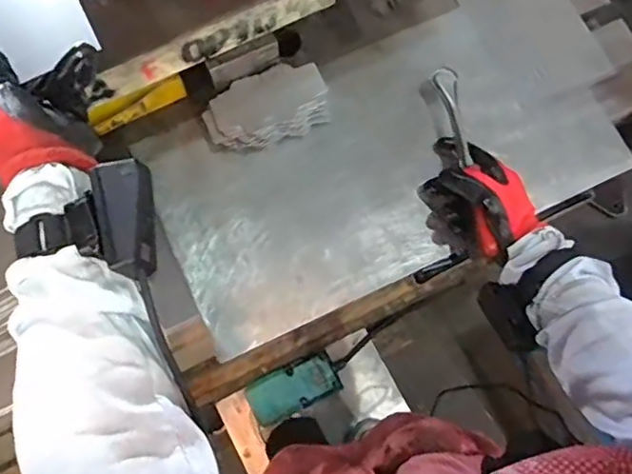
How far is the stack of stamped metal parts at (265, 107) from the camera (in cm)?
64.4
